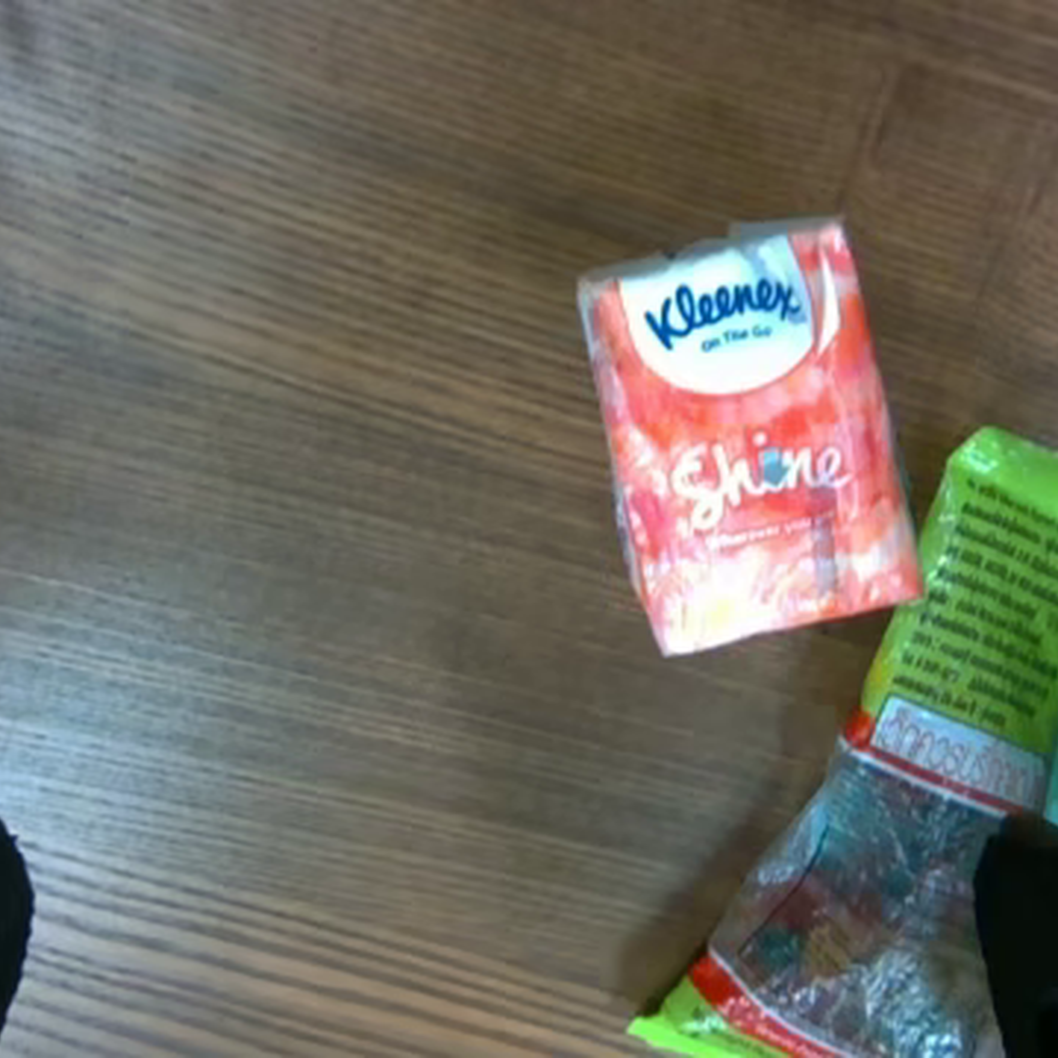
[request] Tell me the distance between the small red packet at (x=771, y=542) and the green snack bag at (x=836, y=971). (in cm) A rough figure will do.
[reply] About 11 cm.
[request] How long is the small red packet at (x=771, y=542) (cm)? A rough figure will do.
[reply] About 7 cm.
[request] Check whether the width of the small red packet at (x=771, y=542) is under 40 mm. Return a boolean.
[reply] False
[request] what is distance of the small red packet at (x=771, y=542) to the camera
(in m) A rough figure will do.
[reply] About 0.18 m.
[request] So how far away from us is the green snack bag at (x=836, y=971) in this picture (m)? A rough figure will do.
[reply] About 0.21 m.
